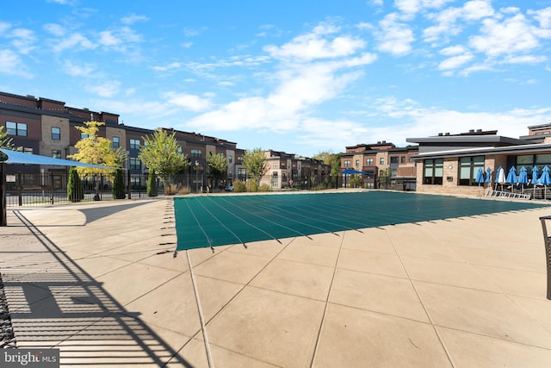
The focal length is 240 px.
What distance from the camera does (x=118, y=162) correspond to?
27875 mm

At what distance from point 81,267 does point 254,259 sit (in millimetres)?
3134

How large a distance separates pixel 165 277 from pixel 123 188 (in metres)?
18.5

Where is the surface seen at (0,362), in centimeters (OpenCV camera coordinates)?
(-248, 161, 218)

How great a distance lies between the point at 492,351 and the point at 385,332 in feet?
3.07

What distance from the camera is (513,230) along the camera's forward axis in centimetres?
754

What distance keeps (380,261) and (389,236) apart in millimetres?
2287

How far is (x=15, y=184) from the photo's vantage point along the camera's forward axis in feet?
90.7

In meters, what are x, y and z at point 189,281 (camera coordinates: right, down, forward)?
(-1.34, 1.52, 3.78)

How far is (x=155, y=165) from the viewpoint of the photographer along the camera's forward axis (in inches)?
1050

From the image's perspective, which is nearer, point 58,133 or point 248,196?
point 248,196

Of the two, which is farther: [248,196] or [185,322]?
[248,196]

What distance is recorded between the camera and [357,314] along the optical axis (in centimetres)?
286

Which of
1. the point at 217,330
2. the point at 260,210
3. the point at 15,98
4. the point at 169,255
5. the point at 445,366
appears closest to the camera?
the point at 445,366

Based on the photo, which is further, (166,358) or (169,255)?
(169,255)

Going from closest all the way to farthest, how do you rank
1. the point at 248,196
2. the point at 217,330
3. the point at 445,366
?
the point at 445,366, the point at 217,330, the point at 248,196

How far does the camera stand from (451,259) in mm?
4836

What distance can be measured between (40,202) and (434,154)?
112 feet

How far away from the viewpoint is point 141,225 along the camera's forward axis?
8266 mm

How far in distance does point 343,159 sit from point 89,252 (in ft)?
208

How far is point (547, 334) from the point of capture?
2.53m

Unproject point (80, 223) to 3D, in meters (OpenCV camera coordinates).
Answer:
(-6.98, 1.42, 8.66)

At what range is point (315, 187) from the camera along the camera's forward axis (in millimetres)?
30188
